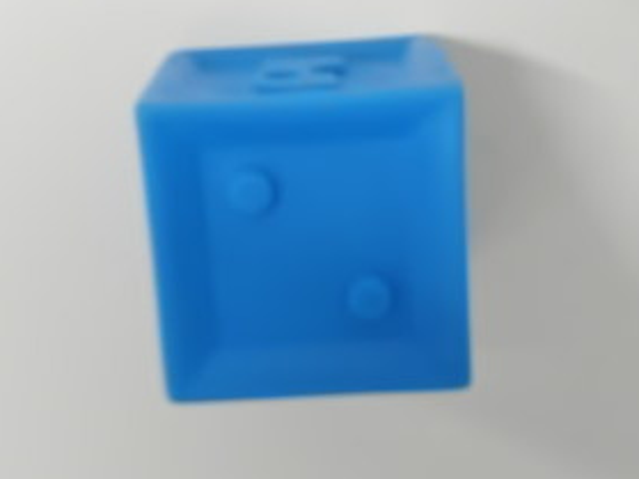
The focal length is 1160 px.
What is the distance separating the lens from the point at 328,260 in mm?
196

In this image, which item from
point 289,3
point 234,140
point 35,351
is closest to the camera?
point 234,140

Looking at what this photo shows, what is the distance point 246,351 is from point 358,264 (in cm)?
2.5

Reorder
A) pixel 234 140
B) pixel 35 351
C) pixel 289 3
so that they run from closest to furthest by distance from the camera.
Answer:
pixel 234 140 → pixel 289 3 → pixel 35 351

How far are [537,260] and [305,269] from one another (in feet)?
0.23

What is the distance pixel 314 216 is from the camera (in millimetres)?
194

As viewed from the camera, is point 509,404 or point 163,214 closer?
point 163,214

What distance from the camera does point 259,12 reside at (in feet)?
0.76

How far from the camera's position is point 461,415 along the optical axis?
0.26 metres

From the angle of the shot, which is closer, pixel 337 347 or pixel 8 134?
pixel 337 347

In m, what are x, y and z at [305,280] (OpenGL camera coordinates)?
(-0.002, -0.007, -0.197)

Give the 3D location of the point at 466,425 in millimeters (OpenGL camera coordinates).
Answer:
(33, -41, -260)

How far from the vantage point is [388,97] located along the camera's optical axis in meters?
0.19

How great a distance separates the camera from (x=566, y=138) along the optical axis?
0.791 ft

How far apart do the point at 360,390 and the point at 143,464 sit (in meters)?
0.08

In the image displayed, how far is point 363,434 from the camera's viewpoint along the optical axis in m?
0.26

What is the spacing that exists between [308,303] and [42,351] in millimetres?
82

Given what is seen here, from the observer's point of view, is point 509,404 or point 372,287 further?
point 509,404

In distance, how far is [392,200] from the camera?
193 millimetres

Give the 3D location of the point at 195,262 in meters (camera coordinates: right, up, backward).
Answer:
(-0.021, -0.004, -0.196)

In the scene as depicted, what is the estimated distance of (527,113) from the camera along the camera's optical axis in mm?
239

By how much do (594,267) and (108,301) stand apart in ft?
0.34
